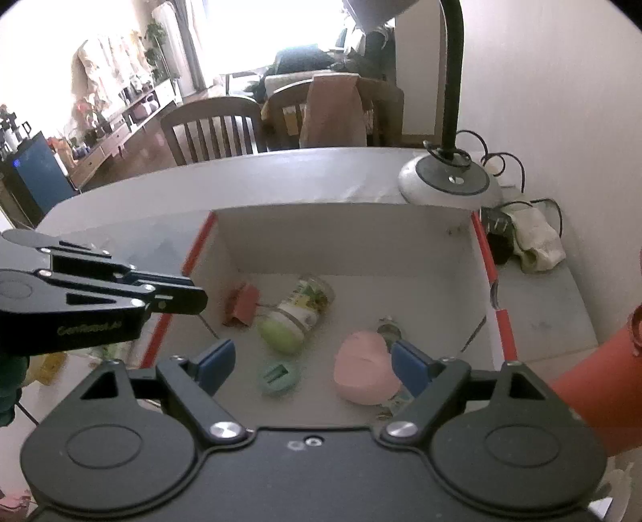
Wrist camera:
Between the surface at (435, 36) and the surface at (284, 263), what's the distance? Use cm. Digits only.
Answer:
172.2
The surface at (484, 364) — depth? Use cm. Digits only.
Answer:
20.6
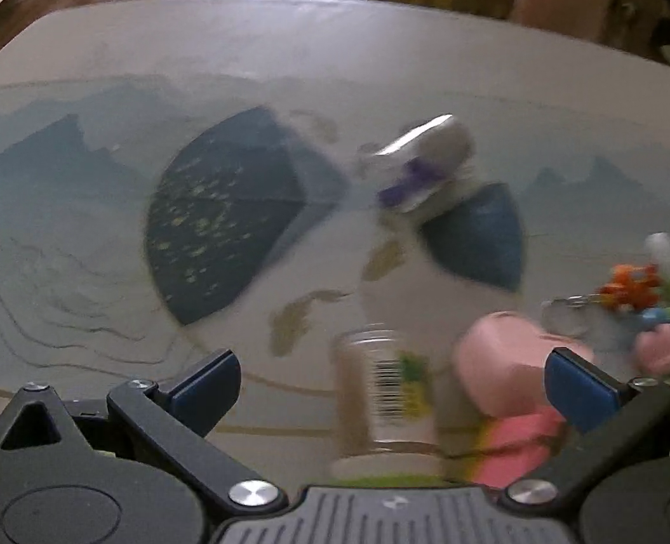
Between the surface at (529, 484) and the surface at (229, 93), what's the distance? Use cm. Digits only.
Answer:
40.7
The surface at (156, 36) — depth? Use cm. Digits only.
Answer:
47.2
